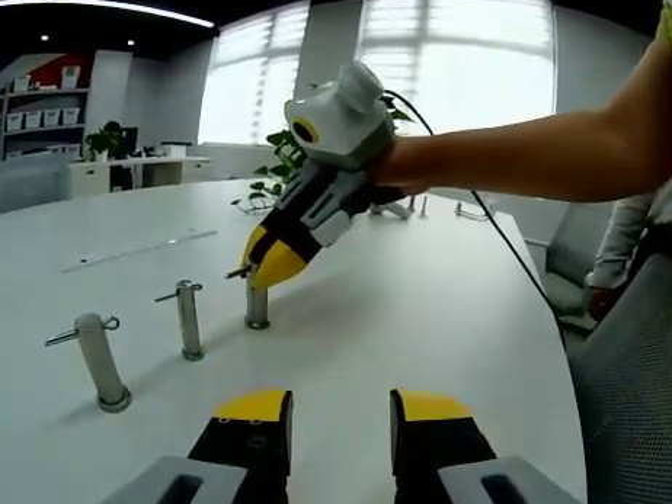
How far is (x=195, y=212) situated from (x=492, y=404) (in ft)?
2.212

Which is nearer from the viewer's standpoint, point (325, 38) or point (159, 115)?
point (325, 38)

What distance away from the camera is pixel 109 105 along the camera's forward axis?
11.540 ft

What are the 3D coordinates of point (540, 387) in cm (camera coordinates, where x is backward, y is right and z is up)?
(-21.6, 18.7, -12.3)

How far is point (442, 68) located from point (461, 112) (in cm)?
40.7

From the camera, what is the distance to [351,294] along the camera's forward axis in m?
0.367

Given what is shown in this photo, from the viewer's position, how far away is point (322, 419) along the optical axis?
17.8cm

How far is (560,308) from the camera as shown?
1121 millimetres

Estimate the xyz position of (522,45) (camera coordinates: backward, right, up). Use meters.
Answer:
(-1.645, 1.440, 1.606)

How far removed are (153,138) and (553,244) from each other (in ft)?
18.322

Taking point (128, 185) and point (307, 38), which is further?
point (128, 185)

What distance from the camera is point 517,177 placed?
21.8 cm

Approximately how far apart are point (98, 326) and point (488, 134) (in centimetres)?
30.9

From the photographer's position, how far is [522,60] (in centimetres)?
168.1

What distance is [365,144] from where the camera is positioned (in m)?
0.229

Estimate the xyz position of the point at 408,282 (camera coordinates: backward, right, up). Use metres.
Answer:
(-0.423, 0.101, -0.043)

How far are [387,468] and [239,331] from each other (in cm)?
17.2

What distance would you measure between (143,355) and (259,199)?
2.337 ft

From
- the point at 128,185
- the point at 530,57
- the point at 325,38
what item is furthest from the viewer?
the point at 128,185

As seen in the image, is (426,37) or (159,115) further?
(159,115)

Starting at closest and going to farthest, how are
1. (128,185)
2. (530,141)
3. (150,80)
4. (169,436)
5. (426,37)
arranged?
1. (169,436)
2. (530,141)
3. (426,37)
4. (128,185)
5. (150,80)

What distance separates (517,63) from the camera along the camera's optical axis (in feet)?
5.617

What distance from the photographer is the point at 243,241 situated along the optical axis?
1.641ft
